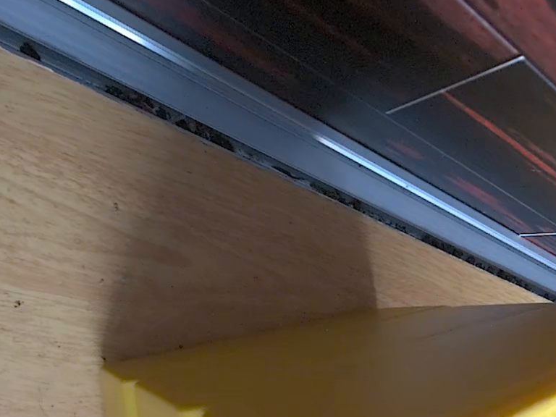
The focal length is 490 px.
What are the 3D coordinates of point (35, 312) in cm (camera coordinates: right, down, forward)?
(-11.5, 5.0, 26.1)

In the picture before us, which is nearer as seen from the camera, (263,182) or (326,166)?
(263,182)

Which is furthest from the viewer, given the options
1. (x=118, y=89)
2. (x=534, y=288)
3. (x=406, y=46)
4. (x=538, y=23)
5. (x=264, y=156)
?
(x=534, y=288)

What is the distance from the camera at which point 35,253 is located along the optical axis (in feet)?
0.875

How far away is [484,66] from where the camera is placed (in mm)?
246

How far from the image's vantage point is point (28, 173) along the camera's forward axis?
10.72 inches

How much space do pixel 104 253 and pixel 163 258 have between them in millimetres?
30

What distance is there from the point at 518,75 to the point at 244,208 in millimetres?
175

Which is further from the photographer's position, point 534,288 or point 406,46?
point 534,288

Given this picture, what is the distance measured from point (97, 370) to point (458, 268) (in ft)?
0.945

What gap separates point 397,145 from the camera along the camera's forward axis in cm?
36.1

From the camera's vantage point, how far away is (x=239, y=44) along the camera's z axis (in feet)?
1.018

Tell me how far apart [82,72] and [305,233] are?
0.152m

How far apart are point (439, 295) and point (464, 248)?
0.180 ft

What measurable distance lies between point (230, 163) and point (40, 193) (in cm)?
10.2

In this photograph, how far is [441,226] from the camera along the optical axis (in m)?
0.408

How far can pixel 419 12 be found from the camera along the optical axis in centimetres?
23.0

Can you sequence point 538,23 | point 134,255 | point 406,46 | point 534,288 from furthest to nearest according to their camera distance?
point 534,288 > point 134,255 > point 406,46 > point 538,23

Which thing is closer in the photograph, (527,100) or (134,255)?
(527,100)

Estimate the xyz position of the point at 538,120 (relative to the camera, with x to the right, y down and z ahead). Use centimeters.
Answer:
(15.1, -4.8, 26.9)

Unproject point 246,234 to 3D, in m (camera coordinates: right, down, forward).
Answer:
(-0.017, 0.017, 0.318)

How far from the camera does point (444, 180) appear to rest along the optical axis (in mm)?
386

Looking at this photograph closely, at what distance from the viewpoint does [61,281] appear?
0.269m
